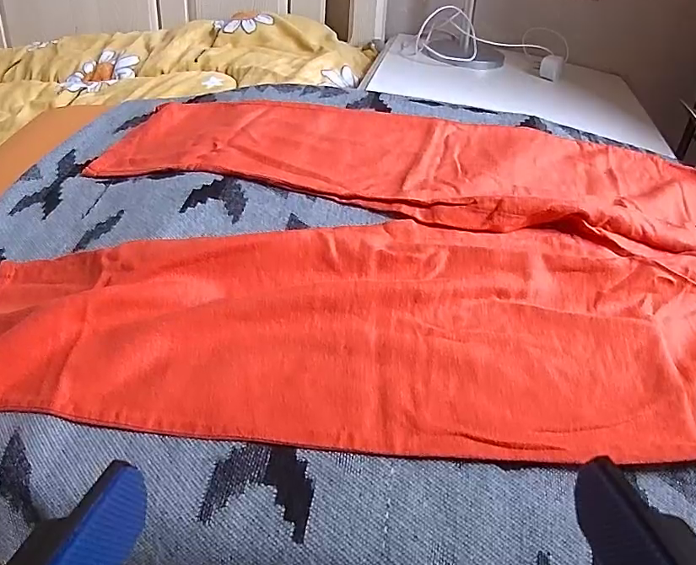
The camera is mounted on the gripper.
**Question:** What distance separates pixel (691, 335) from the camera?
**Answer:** Close to 13.7 inches.

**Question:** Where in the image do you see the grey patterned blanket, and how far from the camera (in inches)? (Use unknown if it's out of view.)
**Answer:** (365, 524), 10.0 inches

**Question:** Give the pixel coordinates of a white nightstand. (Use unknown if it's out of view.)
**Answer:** (534, 90)

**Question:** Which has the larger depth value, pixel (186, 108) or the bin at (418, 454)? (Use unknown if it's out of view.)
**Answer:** unknown

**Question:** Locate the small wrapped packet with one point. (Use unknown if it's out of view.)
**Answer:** unknown

